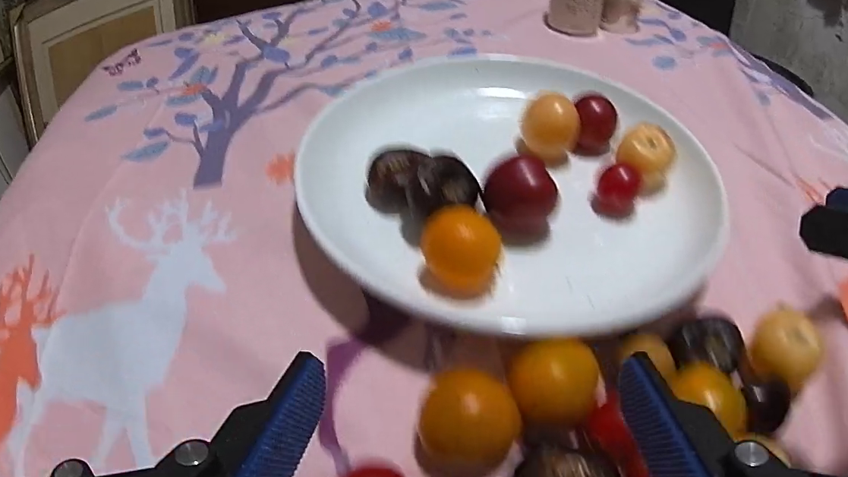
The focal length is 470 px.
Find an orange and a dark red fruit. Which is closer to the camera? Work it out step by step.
Orange: pixel (461, 249), depth ≈ 20.6 cm
Dark red fruit: pixel (521, 190), depth ≈ 23.4 cm
Depths: 20.6 < 23.4
Closer: orange
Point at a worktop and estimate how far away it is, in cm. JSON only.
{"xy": [121, 287], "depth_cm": 21.0}
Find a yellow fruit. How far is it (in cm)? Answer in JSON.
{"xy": [785, 348], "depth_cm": 18.0}
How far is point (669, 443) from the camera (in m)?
0.082
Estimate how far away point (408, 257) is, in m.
0.238
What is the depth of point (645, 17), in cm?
58.8
